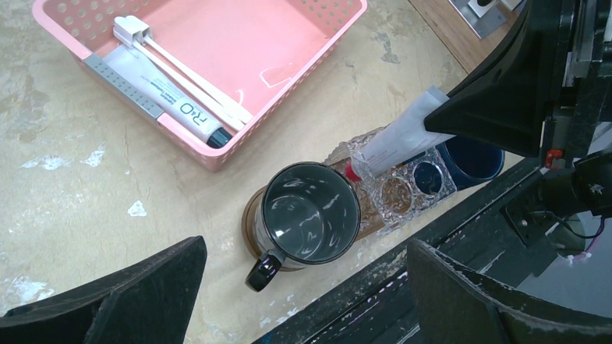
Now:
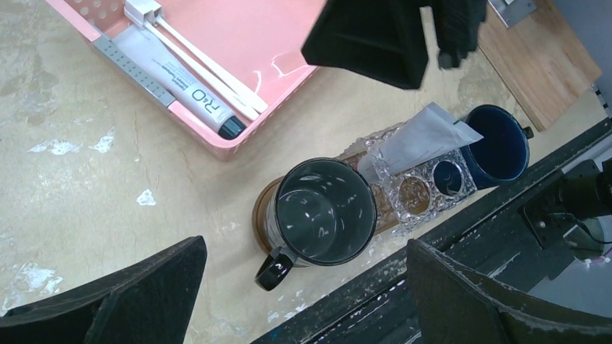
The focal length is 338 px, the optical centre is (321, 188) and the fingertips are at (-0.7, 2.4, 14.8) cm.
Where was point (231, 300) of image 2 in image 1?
[223, 307]
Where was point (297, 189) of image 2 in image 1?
[283, 195]
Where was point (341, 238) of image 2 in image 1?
[328, 238]
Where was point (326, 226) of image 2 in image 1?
[314, 230]
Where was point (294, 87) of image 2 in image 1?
[277, 98]
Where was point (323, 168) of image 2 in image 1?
[306, 172]
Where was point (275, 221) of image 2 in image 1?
[263, 225]
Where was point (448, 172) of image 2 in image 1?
[429, 175]
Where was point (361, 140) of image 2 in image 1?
[343, 144]
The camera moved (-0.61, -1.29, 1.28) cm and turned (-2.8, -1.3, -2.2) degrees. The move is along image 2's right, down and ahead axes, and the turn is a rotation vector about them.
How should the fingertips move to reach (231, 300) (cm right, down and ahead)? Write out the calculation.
Match in image 1: (223, 307)
Lens distortion: small
With the camera's turn undone = (223, 307) rotated by (2.8, 1.3, 2.2) degrees = (229, 284)
Shift in y = 284 - 300 = -16 px
Pixels from centre = 284 - 188 = 96 px
Depth = (focal length * move down - pixels from centre * move ahead) / shift = (338 * (-1.29) - 96 * 1.28) / (-16) = (-436.02 - 122.88) / (-16) = -558.9 / (-16) = 34.9 cm
Right of the camera = (x - centre x) * depth / focal length = (231 - 321) * 34.9 / 338 = -9.3 cm
Down from the camera = (y - centre y) * depth / focal length = (300 - 188) * 34.9 / 338 = 11.6 cm
From the fingertips = (right, down, depth) - fingertips = (-9.3, 11.6, 34.9) - (-0.7, 2.4, 14.8) = (-8.6, 9.2, 20.1) cm
Between the fingers? no
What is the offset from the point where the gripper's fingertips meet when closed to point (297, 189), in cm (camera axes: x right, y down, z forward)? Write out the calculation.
Match in image 1: (283, 195)
Lens distortion: small
With the camera's turn undone = (283, 195) rotated by (2.8, 1.3, 2.2) degrees = (291, 177)
Shift in y = 177 - 189 = -12 px
Pixels from centre = 177 - 188 = -11 px
Depth = (focal length * move down - pixels from centre * move ahead) / shift = (338 * (-1.29) - (-11) * 1.28) / (-12) = (-436.02 - (-14.08)) / (-12) = -421.94 / (-12) = 35.2 cm
Right of the camera = (x - centre x) * depth / focal length = (297 - 321) * 35.2 / 338 = -2.5 cm
Down from the camera = (y - centre y) * depth / focal length = (189 - 188) * 35.2 / 338 = 0.1 cm
From the fingertips = (right, down, depth) - fingertips = (-2.5, 0.1, 35.2) - (-0.7, 2.4, 14.8) = (-1.8, -2.3, 20.4) cm
Between the fingers? no
